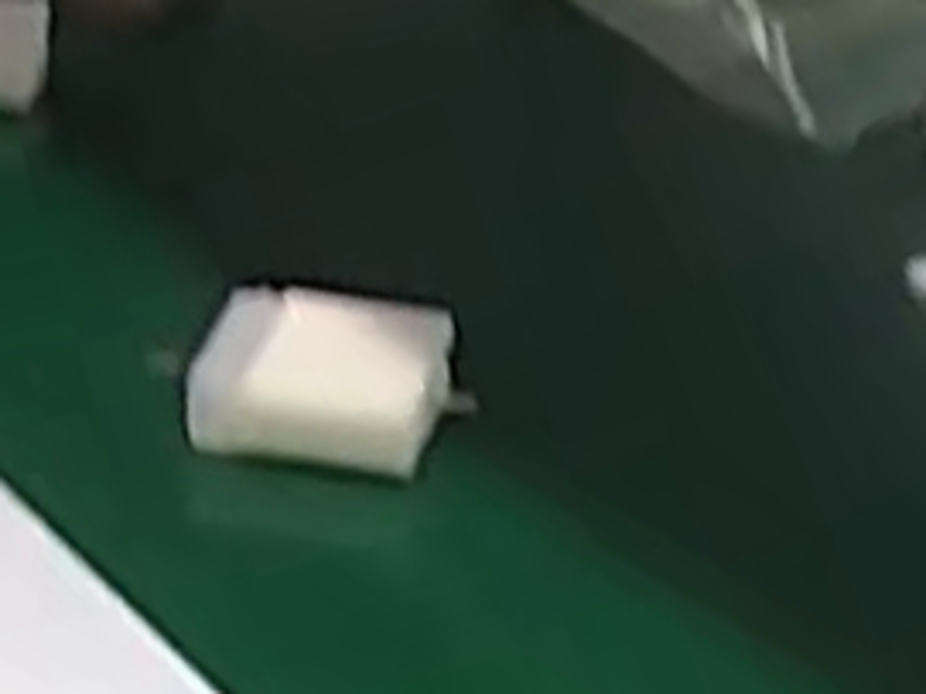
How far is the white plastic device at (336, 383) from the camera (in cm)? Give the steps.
Edge pixels: (185, 367), (455, 404)
True size ≈ 5.6 cm
Apparent size = sqrt((455 - 185)^2 + (404 - 367)^2) = 273 px
Focal length ≈ 2400 px
Distance from the camera = focal length * true size / apparent size = 2400 * 5.6 / 273 = 49.2 cm
